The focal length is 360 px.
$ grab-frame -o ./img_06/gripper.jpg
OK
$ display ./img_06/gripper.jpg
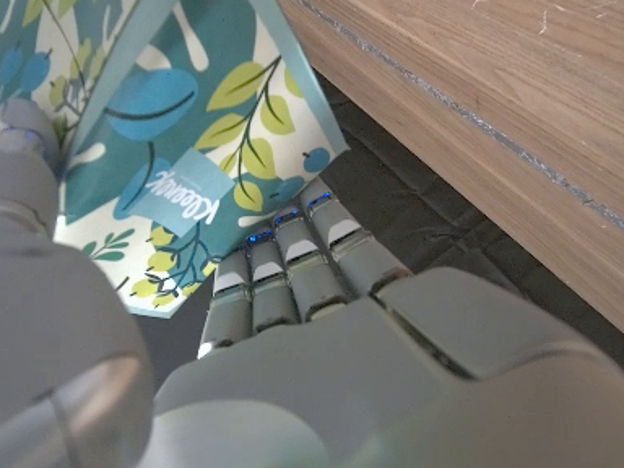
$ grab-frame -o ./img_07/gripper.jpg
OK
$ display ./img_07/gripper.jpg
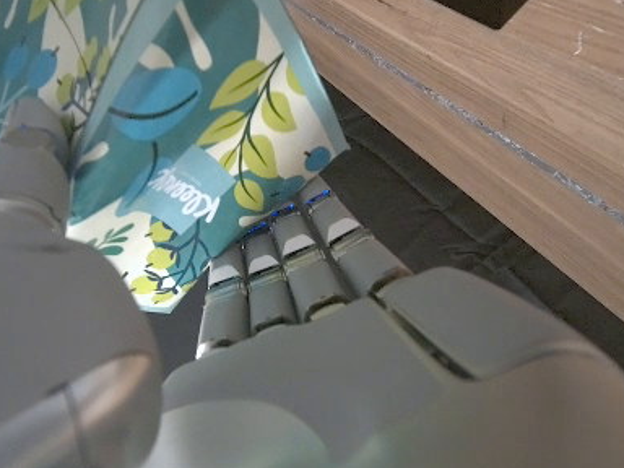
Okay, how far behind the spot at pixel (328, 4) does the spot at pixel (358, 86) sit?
About 189mm
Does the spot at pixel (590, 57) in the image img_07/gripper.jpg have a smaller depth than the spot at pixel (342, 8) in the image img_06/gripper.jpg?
Yes
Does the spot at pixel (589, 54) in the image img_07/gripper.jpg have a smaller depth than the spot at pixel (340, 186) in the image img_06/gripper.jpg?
Yes
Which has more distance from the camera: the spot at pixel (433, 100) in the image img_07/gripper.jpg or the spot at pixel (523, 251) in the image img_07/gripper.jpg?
The spot at pixel (523, 251) in the image img_07/gripper.jpg
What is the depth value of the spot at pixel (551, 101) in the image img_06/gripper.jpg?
About 332mm
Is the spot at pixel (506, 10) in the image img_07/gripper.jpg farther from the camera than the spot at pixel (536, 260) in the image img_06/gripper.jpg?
No
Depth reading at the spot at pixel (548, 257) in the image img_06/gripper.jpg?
About 585mm
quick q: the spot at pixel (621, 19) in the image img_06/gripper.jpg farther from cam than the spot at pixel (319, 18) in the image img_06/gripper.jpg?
No
